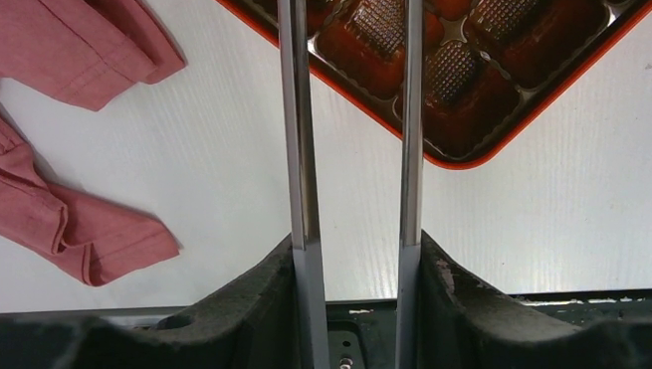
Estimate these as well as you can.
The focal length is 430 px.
camera proximity the spot at (x=151, y=159) vs the spot at (x=316, y=35): the spot at (x=316, y=35)
viewer distance to the spot at (x=129, y=285): 35.4 centimetres
measured depth of the spot at (x=19, y=170): 29.8 centimetres
the spot at (x=153, y=212) camera depth: 31.1 centimetres
the spot at (x=19, y=170) / the spot at (x=316, y=35) distance: 23.3 centimetres
